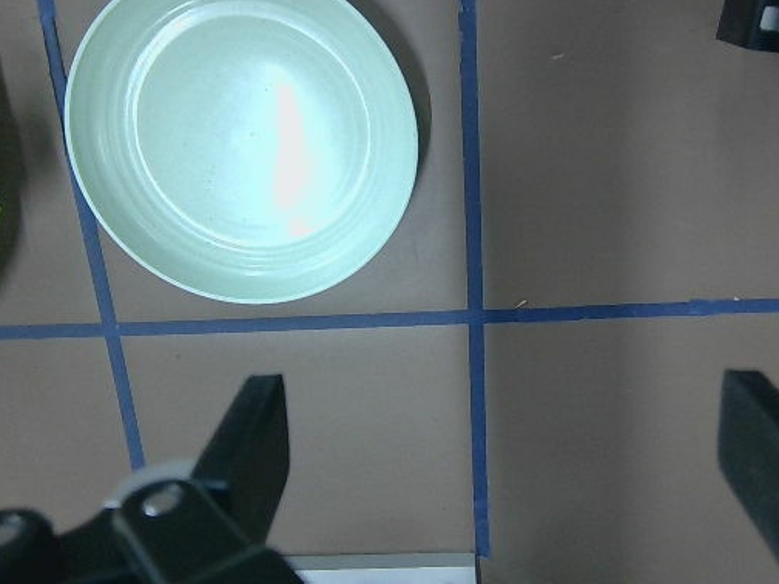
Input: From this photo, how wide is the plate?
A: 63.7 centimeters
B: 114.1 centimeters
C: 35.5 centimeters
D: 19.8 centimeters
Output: D
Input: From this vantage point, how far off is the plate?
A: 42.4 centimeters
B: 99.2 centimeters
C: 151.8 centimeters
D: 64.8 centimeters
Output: A
